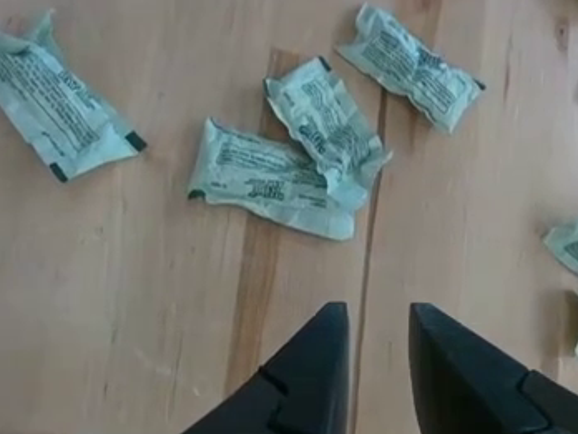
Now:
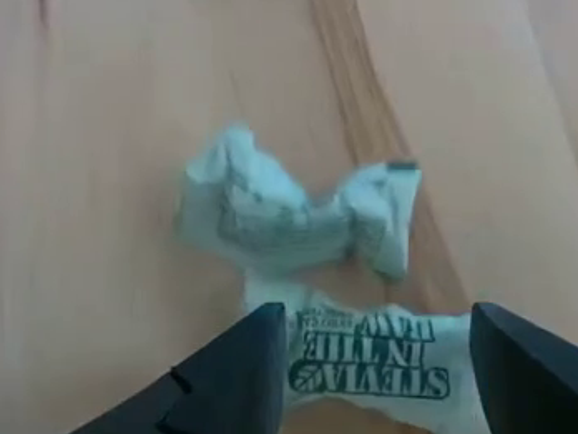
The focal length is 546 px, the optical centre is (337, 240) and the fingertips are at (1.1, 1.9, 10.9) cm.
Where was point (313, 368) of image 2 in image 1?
out of view
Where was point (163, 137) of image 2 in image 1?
[545, 186]
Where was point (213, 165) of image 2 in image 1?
out of view
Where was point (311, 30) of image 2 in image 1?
out of view
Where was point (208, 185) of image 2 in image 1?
out of view
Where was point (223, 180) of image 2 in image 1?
out of view
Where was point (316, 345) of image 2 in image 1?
out of view
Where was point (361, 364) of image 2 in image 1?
out of view
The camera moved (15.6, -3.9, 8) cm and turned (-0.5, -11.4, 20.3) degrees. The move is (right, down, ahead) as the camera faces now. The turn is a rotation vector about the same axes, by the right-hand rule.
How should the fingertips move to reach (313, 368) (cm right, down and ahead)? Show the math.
Match in image 1: out of view, so can't triangulate
Depth by eye ≈ 11.1 cm
Right of the camera = (x − centre x) × depth ÷ focal length = (313 − 337) × 11.1 ÷ 546 = -0.5 cm
Down from the camera = (y − centre y) × depth ÷ focal length = (368 − 240) × 11.1 ÷ 546 = 2.6 cm
From the fingertips = (right, down, depth) − fingertips = (-0.5, 2.6, 11.1) − (1.1, 1.9, 10.9) = (-1.6, 0.7, 0.2) cm
Would closing now pinch that exact spot? yes
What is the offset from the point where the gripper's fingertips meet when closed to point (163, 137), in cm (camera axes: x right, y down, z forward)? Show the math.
Match in image 1: (545, 186)
Lens distortion: small
Without the rotation = (545, 186) rotated by (0.5, 11.4, -20.3) degrees = (642, 80)
Parallax in x = 642 − 163 = 479 px
Pixels from centre = 642 − 337 = 305 px
Depth = (focal length × move right − pixels from centre × move ahead) ÷ parallax = (546 × 15.6 − 305 × 8) ÷ 479 = (8517.6 − 2440) ÷ 479 = 6077.6 ÷ 479 = 12.7 cm
Right of the camera = (x − centre x) × depth ÷ focal length = (163 − 337) × 12.7 ÷ 546 = -4.0 cm
Down from the camera = (y − centre y) × depth ÷ focal length = (137 − 240) × 12.7 ÷ 546 = -2.4 cm
From the fingertips = (right, down, depth) − fingertips = (-4.0, -2.4, 12.7) − (1.1, 1.9, 10.9) = (-5.1, -4.3, 1.8) cm
Would closing now pinch that exact spot? no
